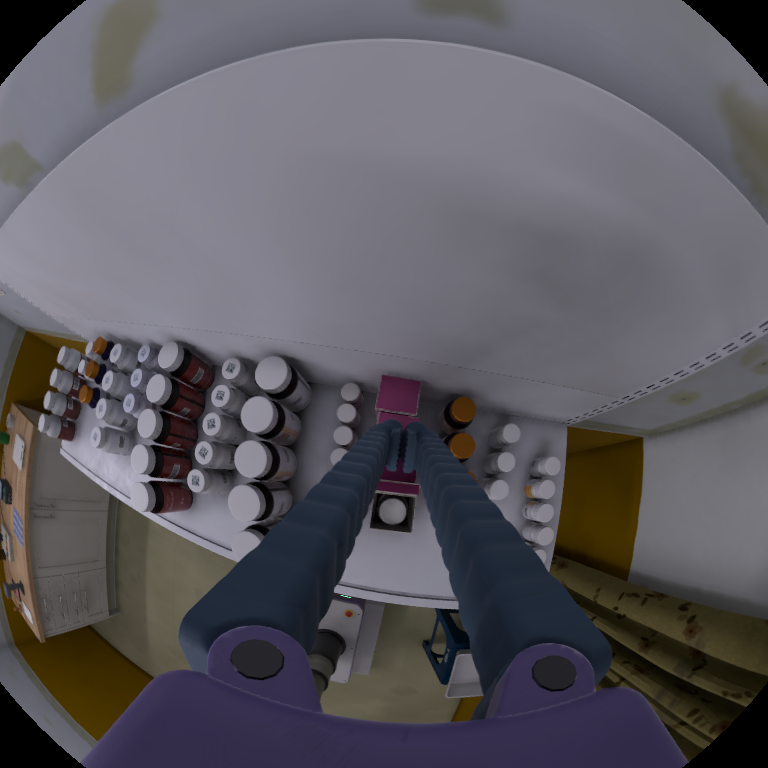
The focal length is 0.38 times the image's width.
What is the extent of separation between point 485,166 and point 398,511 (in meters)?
0.35

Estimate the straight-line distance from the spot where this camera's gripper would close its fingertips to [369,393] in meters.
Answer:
0.19

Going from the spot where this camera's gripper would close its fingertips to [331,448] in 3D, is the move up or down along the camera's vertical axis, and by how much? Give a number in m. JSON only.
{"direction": "down", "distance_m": 0.040}

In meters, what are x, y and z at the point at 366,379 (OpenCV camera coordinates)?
(-0.025, -0.006, 0.421)

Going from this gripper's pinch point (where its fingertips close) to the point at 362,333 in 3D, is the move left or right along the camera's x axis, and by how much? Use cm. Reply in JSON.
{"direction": "left", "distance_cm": 4.0}

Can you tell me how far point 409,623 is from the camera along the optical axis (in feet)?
4.19

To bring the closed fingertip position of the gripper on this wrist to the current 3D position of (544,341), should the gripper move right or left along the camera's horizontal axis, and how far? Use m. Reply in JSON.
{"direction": "right", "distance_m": 0.121}

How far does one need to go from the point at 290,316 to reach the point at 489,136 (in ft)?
0.77

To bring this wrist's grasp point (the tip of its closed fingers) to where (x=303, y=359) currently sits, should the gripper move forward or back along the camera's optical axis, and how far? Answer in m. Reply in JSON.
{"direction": "forward", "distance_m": 0.090}

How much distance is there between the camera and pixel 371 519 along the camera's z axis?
1.142 ft

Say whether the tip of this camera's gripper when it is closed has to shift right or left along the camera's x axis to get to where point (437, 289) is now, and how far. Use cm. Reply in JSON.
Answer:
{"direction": "right", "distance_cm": 1.9}

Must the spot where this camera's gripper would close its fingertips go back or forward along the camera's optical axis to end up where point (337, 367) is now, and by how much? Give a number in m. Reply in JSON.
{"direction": "forward", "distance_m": 0.097}

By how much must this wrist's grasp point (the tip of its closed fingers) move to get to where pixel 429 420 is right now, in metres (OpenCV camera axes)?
(0.054, -0.004, 0.168)

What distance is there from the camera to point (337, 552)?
9.1 centimetres

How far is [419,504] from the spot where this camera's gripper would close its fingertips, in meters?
0.18

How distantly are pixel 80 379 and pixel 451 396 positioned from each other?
0.90 meters

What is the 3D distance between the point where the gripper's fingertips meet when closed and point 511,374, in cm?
14.5

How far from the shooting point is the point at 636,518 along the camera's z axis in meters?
0.56

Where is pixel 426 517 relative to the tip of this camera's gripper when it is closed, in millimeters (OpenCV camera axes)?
(47, 144, 121)

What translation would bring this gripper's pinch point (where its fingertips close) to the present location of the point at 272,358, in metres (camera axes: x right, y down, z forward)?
(-0.168, -0.097, 0.078)
